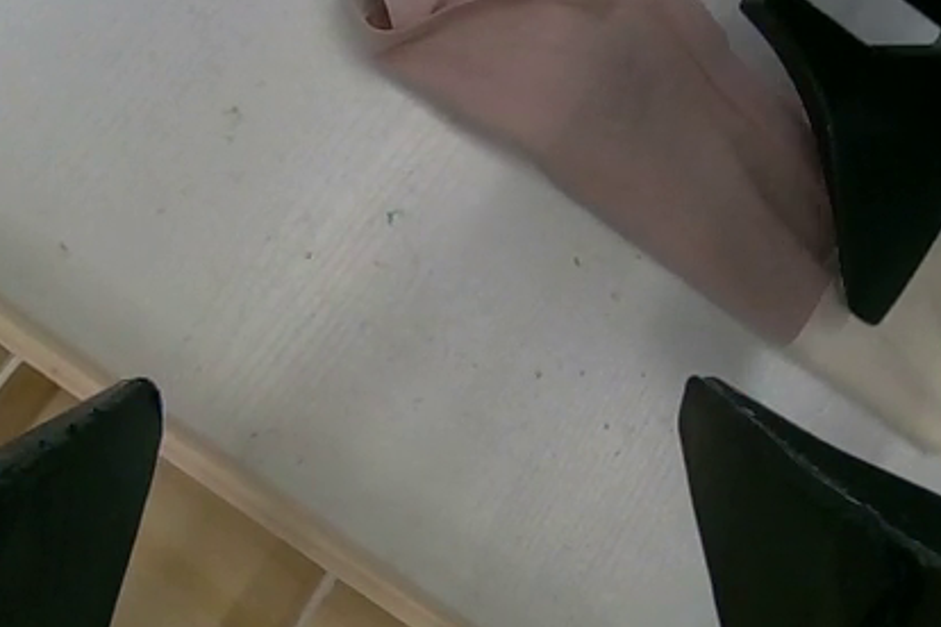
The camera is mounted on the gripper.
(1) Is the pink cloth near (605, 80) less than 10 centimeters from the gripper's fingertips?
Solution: No.
